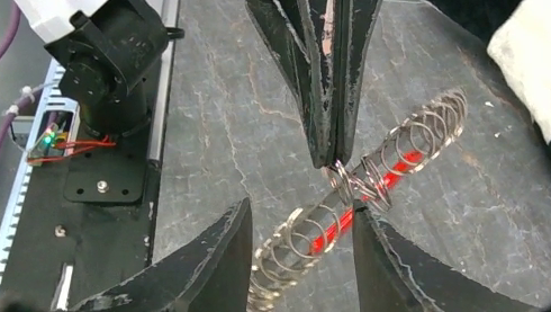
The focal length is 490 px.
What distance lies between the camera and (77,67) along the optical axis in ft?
1.281

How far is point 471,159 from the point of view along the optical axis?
1.738 ft

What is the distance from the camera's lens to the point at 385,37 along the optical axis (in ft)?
2.057

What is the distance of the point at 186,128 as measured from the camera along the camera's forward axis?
51.8 centimetres

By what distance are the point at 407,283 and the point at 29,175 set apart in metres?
0.460

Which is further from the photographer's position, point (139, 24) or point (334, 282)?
point (334, 282)

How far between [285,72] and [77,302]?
1.029ft

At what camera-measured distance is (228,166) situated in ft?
1.631

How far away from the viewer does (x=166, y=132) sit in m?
0.515

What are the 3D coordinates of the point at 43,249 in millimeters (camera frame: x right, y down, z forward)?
(-197, 80, 428)

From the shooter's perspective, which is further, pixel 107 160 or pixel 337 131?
pixel 107 160

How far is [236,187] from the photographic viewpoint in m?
0.485

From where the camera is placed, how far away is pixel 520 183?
51.7 cm

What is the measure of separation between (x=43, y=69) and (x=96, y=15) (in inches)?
7.47

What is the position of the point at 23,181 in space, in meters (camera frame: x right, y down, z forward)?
(-0.233, 0.024, 0.465)

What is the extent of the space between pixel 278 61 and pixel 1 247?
35.2 centimetres

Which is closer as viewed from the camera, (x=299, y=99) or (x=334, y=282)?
(x=299, y=99)

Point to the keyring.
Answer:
(402, 148)
